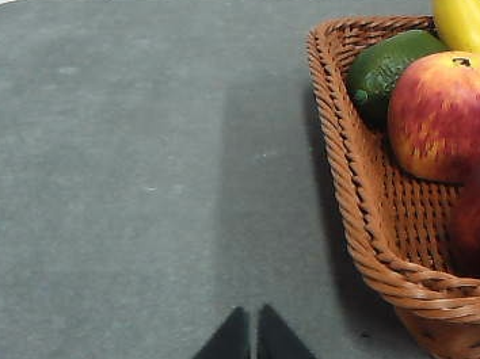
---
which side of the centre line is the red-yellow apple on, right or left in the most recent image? right
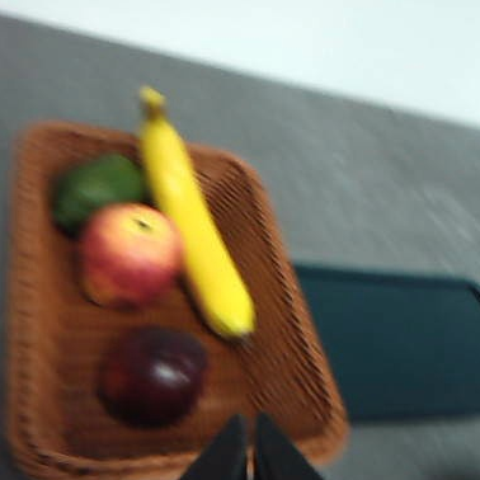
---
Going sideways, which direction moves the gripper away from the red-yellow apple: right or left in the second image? right
